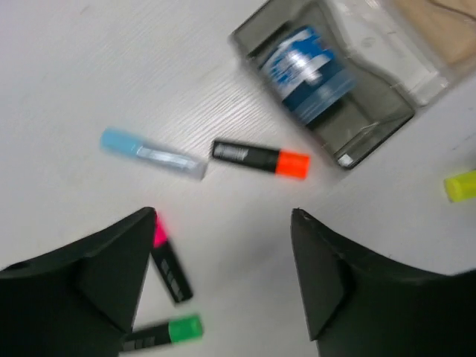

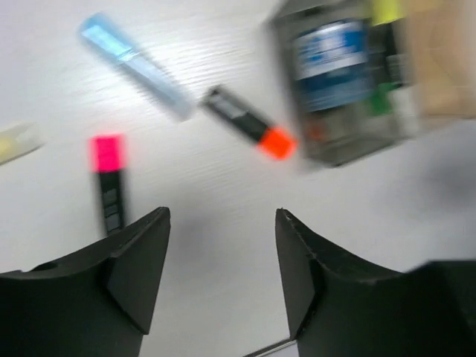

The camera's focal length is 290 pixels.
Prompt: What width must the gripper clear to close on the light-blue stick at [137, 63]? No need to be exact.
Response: 0.03 m

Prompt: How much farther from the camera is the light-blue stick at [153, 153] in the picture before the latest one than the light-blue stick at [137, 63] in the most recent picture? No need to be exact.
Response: 0.05 m

